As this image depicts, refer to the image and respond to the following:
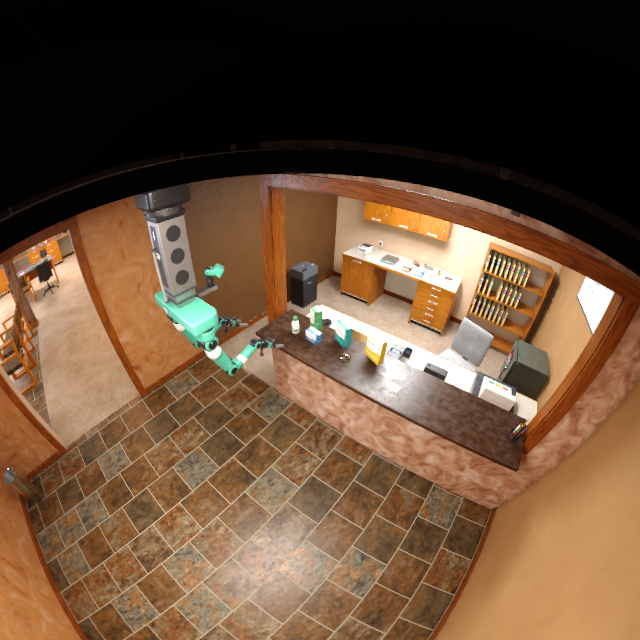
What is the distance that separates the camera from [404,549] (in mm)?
1602

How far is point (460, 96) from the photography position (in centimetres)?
11.3

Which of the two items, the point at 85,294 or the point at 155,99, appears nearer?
the point at 155,99

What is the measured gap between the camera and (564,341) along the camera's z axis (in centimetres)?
199.8

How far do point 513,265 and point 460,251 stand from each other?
0.88 m

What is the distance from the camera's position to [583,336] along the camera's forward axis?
1.59m

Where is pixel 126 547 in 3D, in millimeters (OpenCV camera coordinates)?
(-1672, 1965, 1340)

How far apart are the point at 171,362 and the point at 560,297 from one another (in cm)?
492.5

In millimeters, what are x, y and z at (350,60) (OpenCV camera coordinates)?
(14, -122, 87)

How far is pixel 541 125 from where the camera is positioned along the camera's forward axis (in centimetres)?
10.7

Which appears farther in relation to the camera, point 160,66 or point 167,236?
point 167,236

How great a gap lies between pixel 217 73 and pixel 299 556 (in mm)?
2480

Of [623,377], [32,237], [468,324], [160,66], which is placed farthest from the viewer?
[468,324]

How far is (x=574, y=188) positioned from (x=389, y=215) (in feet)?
11.66

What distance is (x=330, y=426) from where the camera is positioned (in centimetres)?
264.9

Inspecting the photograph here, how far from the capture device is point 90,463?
1896 mm

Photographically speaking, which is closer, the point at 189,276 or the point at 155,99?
the point at 155,99

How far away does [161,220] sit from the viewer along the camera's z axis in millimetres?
1050

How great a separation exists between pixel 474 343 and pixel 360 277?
84.29 inches

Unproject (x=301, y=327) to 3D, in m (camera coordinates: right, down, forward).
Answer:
(-0.150, 0.061, 2.217)

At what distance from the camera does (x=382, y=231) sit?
4304 mm

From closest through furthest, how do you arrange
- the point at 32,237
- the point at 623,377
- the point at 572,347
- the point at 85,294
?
1. the point at 623,377
2. the point at 32,237
3. the point at 572,347
4. the point at 85,294

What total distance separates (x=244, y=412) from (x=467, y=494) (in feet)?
7.85
